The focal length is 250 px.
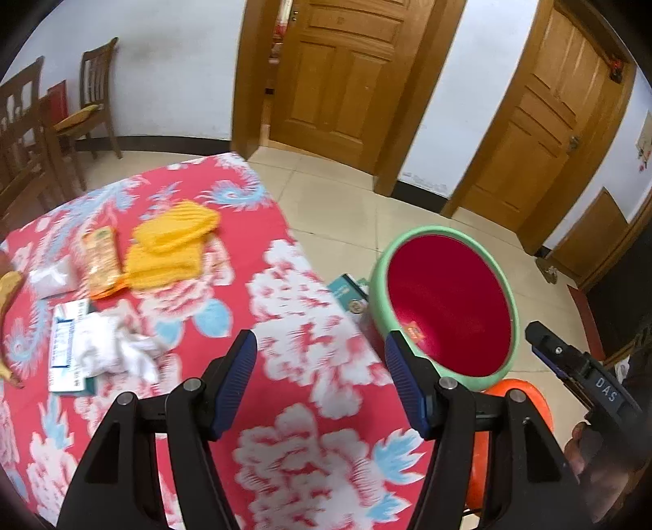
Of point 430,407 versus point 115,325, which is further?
point 115,325

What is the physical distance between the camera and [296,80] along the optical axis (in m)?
1.210

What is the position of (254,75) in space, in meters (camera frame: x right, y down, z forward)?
(-0.358, -1.015, 0.974)

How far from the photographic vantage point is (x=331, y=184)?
1.348 meters

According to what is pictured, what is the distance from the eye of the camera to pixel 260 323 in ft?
0.676

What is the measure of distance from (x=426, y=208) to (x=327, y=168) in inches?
25.88

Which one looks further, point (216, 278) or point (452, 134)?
point (452, 134)

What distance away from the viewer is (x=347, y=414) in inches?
6.80

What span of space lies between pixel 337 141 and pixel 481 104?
2.979 ft

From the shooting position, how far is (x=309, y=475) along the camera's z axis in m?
0.137

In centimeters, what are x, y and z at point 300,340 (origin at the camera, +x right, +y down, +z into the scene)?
(-1.9, 5.8, 20.5)

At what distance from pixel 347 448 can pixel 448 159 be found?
4.608ft

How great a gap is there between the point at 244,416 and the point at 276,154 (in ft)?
5.153

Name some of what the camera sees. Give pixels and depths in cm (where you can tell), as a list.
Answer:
- yellow knitted cloth (171, 245): 20.0 cm
- banana peel (8, 302)
- crumpled white tissue (118, 351): 12.7 cm
- orange snack wrapper (100, 261)
- red floral tabletop (310, 347): 20.3 cm
- green-rimmed red bin (448, 310): 44.5 cm

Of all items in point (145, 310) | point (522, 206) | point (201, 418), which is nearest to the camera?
point (201, 418)

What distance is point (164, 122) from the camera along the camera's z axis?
3.740 ft

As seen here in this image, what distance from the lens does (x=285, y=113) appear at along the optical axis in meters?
1.395

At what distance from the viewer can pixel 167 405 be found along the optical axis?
2.35 inches
